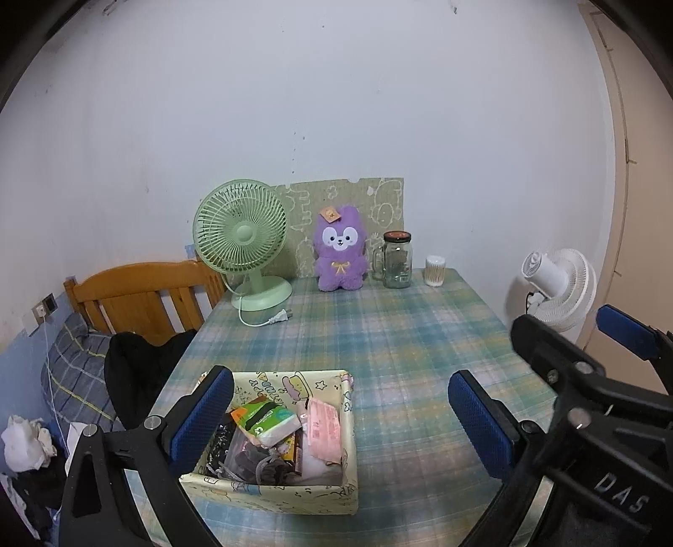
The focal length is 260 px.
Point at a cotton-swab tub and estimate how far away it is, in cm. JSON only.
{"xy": [434, 270], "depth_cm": 65.1}
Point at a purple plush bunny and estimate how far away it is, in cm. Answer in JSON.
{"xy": [340, 253], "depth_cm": 64.6}
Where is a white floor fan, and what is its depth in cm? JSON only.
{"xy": [555, 286], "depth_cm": 59.3}
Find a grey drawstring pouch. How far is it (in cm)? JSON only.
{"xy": [263, 465], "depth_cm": 20.4}
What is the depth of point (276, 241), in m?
0.568
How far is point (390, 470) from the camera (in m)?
0.262
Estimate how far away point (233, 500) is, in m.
0.187
